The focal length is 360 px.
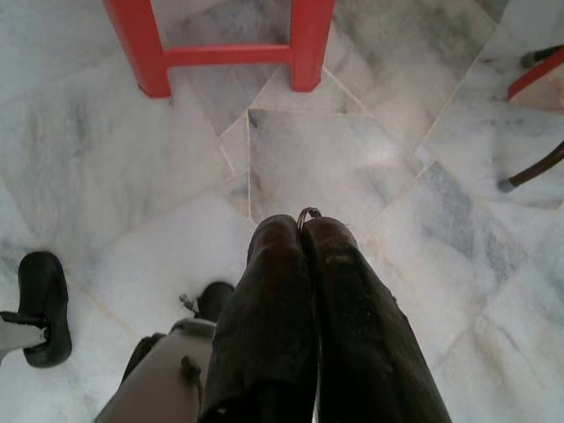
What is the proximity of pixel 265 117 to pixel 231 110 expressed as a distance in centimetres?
6.6

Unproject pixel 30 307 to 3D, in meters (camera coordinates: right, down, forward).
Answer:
(-0.403, 0.164, 0.575)

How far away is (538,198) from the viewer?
2.304 feet

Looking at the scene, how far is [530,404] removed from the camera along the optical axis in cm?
67.0

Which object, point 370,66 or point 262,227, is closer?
point 262,227

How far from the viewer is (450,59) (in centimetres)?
71.2

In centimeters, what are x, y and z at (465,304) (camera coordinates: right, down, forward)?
(35.9, 18.6, 67.4)

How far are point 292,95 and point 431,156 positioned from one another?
0.297m

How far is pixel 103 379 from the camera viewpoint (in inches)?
23.95

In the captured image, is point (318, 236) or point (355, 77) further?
point (355, 77)

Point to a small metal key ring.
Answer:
(308, 211)

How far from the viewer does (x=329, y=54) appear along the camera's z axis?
0.691m

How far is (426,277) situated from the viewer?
26.42 inches

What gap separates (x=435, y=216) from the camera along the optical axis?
0.682 meters

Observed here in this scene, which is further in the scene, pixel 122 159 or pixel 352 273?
pixel 122 159

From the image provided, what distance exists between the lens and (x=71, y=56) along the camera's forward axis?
65.1 cm

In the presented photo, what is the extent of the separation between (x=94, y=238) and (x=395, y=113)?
60.8 cm

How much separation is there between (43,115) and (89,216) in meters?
0.202
